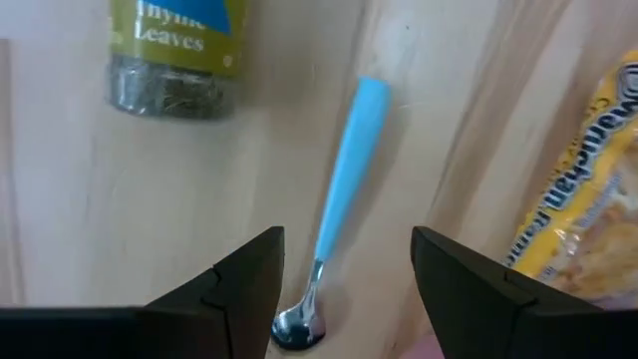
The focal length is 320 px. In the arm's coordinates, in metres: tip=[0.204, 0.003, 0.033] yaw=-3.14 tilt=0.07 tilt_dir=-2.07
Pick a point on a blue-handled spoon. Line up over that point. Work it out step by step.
Blue-handled spoon: at (339, 215)
Spot straight below the gripper: (341, 198)
Offset right in the image ≈ -0.001 m
Offset up in the image ≈ -0.009 m
Image right, in the arm's axes = (cos(yaw), sin(yaw)) = (cos(-3.14), sin(-3.14)) = (-1.000, -0.002)
Image up, in the arm's axes = (-sin(yaw), cos(yaw)) = (0.002, -1.000)
Move = offset right × image right + offset up × image up = -0.001 × (-1.000, -0.002) + (-0.009) × (0.002, -1.000) = (0.001, 0.009) m
New position = tip + move = (0.204, 0.003) + (0.001, 0.009) = (0.205, 0.012) m
Distance to move = √(0.001² + 0.009²) = 0.009 m
Lined up already (within 0.02 m)? 0.009 < 0.02, so yes
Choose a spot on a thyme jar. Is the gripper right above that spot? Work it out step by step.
Thyme jar: at (175, 55)
Spot straight below the gripper: (341, 198)
Offset right in the image ≈ -0.054 m
Offset up in the image ≈ 0.059 m
Image right, in the arm's axes = (cos(yaw), sin(yaw)) = (cos(-3.14), sin(-3.14)) = (-1.000, -0.002)
Image up, in the arm's axes = (-sin(yaw), cos(yaw)) = (0.002, -1.000)
Move = offset right × image right + offset up × image up = -0.054 × (-1.000, -0.002) + 0.059 × (0.002, -1.000) = (0.054, -0.059) m
New position = tip + move = (0.204, 0.003) + (0.054, -0.059) = (0.258, -0.056) m
Distance to move = √(0.054² + (-0.059)²) = 0.080 m
Lined up (within 0.02 m)? 0.080 ≥ 0.02, so no
